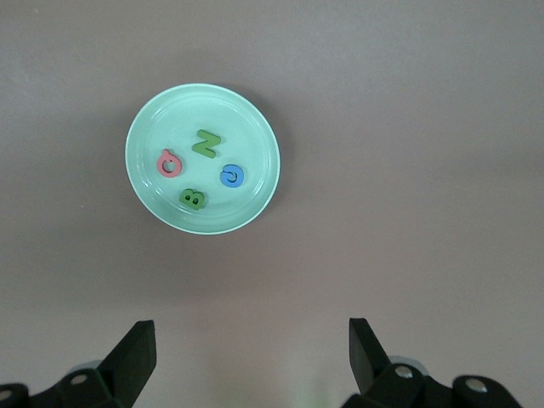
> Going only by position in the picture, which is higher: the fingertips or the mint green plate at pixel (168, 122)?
the mint green plate at pixel (168, 122)
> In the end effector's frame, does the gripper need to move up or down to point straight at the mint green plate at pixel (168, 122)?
up
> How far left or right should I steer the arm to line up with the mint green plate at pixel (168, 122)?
left 12.3 centimeters
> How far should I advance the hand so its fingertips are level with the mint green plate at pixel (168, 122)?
about 28.0 centimeters
